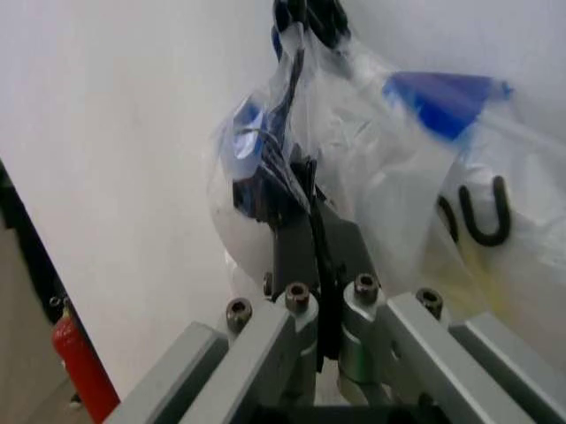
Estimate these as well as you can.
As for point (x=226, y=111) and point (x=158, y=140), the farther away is point (x=158, y=140).
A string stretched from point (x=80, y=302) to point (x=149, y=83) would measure 21.2 inches.
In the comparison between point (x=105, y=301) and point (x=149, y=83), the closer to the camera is point (x=149, y=83).
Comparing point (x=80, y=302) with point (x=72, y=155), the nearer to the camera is point (x=72, y=155).
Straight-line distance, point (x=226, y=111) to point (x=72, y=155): 14.4 inches.
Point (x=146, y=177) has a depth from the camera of 17.5 inches.
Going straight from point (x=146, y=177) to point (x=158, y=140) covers 2.4 inches.
